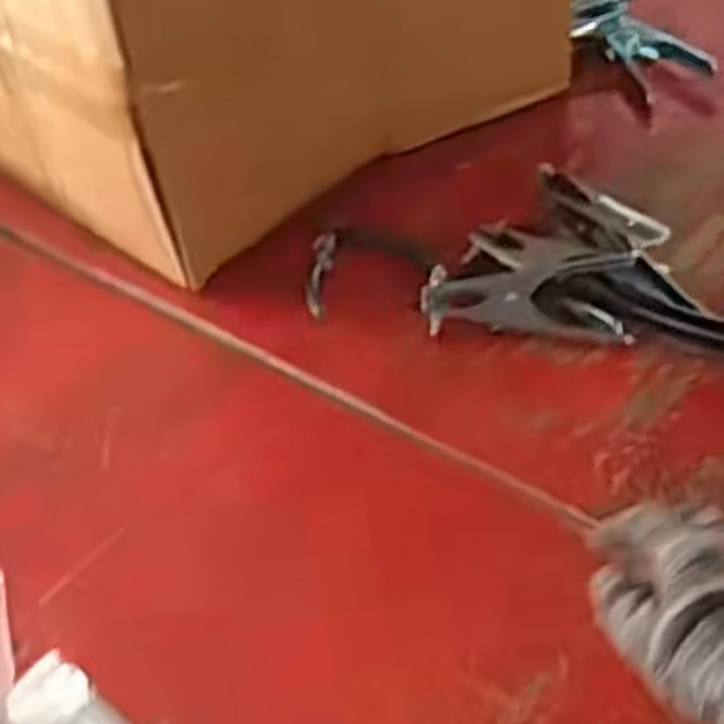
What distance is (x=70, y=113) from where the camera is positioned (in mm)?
770

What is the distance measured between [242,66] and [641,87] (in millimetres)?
332

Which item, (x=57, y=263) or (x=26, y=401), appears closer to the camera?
(x=26, y=401)

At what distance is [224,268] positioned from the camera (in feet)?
2.660

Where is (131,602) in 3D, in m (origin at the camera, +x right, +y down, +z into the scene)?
(-0.132, 0.137, 0.652)

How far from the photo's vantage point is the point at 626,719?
56.0cm

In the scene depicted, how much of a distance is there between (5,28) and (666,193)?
463mm

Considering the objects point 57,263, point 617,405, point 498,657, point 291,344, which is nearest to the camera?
point 498,657

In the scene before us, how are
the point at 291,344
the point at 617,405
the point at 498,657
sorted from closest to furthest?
1. the point at 498,657
2. the point at 617,405
3. the point at 291,344

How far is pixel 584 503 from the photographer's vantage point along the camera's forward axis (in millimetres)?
668

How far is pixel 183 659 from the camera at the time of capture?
2.051ft

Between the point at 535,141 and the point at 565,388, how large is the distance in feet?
0.818

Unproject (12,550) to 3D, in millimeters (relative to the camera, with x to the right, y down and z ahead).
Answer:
(-209, 113, 684)

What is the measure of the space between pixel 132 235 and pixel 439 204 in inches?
8.63

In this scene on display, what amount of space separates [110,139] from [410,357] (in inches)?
9.36

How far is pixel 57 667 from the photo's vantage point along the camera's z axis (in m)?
0.609

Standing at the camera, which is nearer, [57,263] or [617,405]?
[617,405]

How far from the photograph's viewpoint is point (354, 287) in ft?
2.583

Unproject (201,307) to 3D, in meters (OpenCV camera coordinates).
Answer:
(-0.111, -0.037, 0.797)

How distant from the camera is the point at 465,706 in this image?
22.82 inches

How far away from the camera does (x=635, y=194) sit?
83.1 centimetres

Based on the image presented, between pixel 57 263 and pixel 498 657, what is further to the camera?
pixel 57 263

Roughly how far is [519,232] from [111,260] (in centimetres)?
29.7
